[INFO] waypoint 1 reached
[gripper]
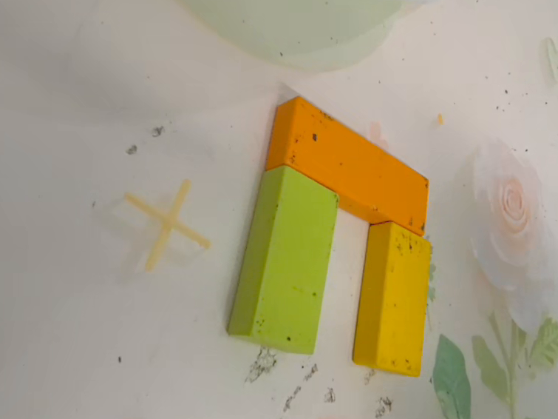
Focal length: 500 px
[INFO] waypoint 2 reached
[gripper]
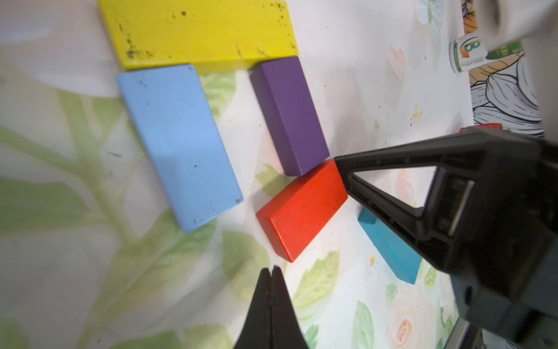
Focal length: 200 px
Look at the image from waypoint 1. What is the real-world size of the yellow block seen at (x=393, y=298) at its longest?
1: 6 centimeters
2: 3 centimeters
1
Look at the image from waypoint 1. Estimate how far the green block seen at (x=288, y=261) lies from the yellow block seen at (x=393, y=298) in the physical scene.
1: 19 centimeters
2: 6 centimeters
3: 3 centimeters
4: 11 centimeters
2
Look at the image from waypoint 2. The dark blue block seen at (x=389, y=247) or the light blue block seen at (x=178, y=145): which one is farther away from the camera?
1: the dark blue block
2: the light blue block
1
